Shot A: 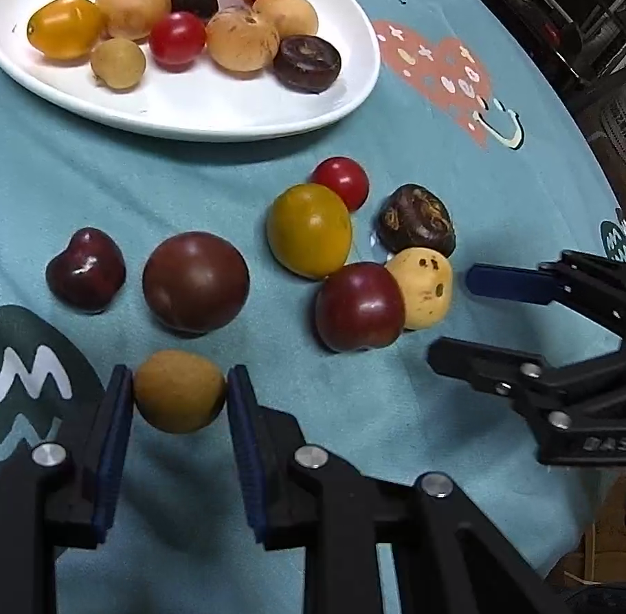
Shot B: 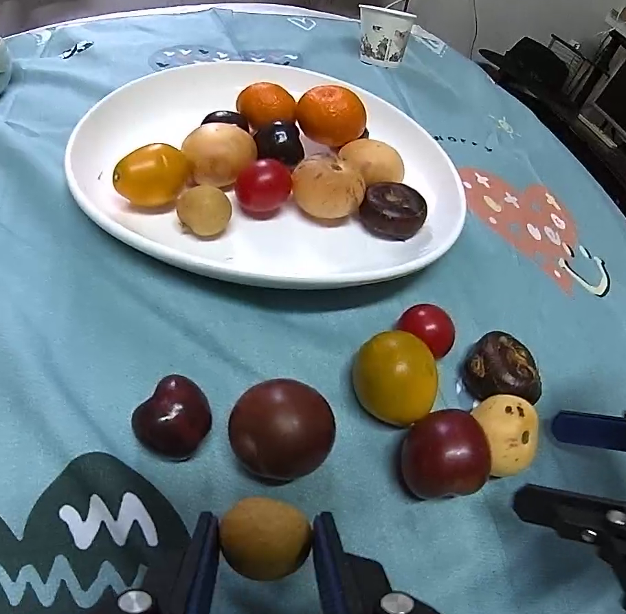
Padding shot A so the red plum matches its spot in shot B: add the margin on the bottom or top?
top
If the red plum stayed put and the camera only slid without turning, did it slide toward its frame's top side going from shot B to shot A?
no
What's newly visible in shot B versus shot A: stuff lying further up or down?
up
